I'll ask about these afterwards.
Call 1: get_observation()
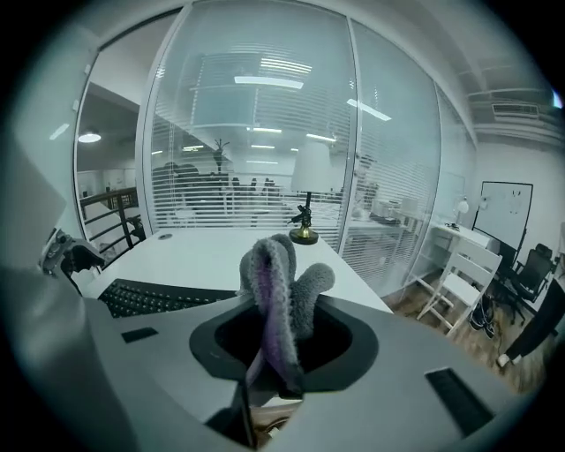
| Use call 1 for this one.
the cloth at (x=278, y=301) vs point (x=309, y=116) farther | Point (x=309, y=116). |
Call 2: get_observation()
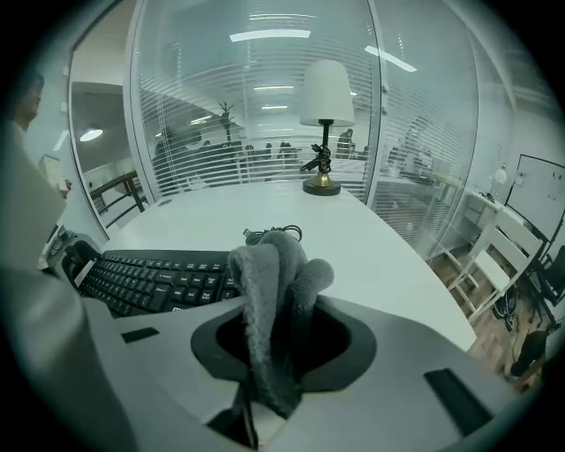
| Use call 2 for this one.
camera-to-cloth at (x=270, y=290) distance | 7.5 cm. |
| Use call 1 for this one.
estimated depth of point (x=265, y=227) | 66.9 cm. |
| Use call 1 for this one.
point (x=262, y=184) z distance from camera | 60.6 cm. |
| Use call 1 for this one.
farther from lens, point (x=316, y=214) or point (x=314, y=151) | Point (x=316, y=214). |
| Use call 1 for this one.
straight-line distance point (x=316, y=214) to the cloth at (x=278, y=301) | 66.8 cm. |
